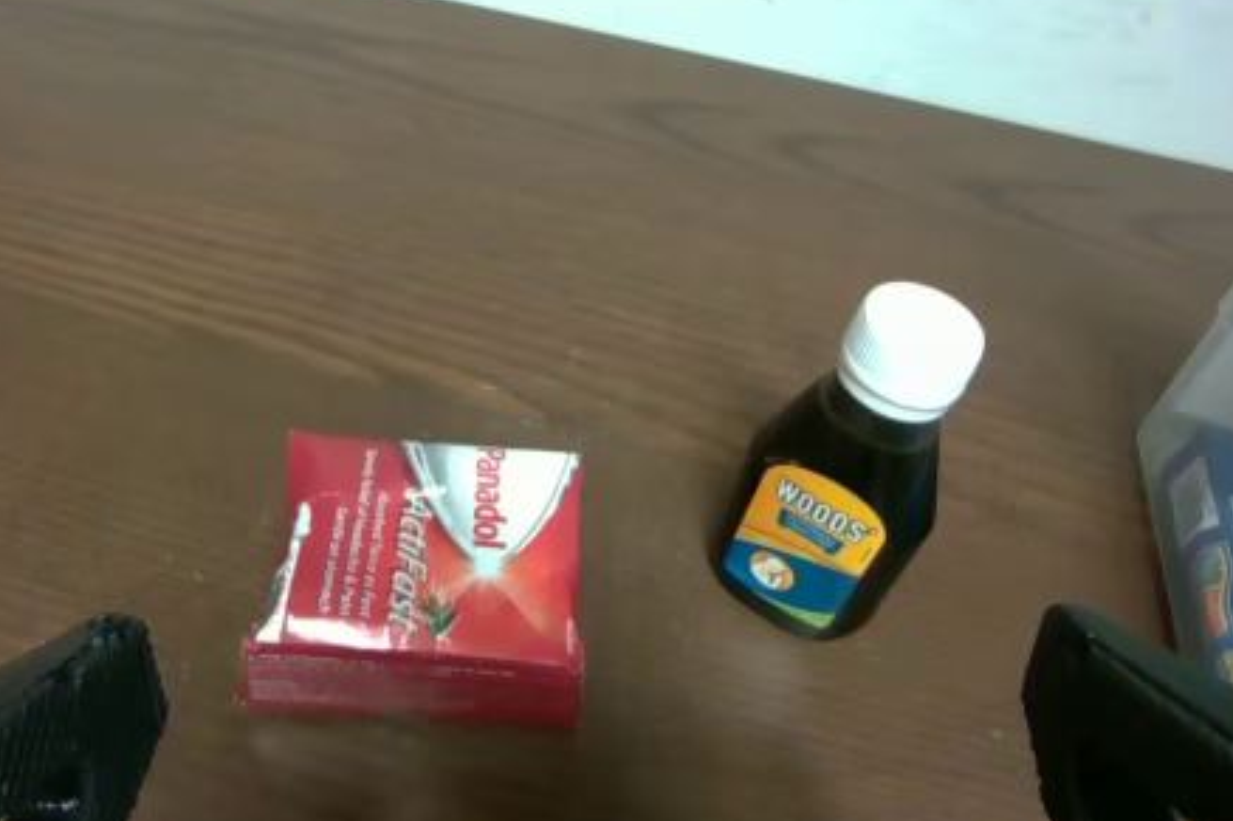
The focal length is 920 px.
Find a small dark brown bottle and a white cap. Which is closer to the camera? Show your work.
Small dark brown bottle: pixel (830, 520), depth ≈ 24.4 cm
White cap: pixel (912, 348), depth ≈ 21.4 cm
Comparison: 21.4 < 24.4
Answer: white cap
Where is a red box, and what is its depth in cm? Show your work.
Position in the image: (424, 596)
Endpoints: (280, 571), (576, 585)
Span in the image = sqrt((576 - 280)^2 + (585 - 571)^2) = 296 px
Real span ≈ 7.6 cm
Distance from the camera = focal length * real span / span in the image = 920 * 7.6 / 296 = 23.6 cm
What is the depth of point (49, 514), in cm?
27.2
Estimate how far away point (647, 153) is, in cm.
48.5
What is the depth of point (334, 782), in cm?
22.8
